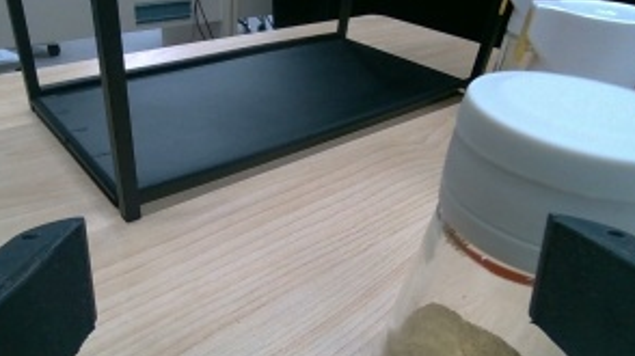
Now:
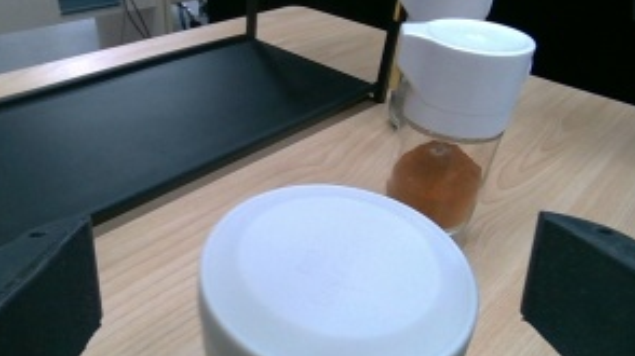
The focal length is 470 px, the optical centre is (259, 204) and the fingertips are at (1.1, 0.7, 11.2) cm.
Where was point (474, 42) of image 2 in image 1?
[605, 14]
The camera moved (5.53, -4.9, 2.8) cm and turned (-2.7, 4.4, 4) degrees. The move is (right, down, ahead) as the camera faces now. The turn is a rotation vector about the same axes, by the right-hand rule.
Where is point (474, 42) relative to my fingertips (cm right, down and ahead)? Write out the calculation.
In image 1: (605, 14)
Lens distortion: small
Without the rotation = (605, 14) rotated by (2.7, -4.4, -4) degrees = (545, -24)
Disparity in x = 545 - 474 = 71 px
Pixels from centre = 545 - 259 = 286 px
Depth = (focal length · move right - pixels from centre · move ahead) / disparity = (470 · 5.53 - 286 · 2.8) / 71 = (2599.1 - 800.8) / 71 = 1798.3 / 71 = 25.3 cm
Right of the camera ≈ 11.7 cm
Down from the camera ≈ -8.9 cm
Offset = (right, down, depth) - fingertips = (11.7, -8.9, 25.3) - (1.1, 0.7, 11.2) = (10.6, -9.6, 14.1) cm
Would the fingertips close on that exact spot? no
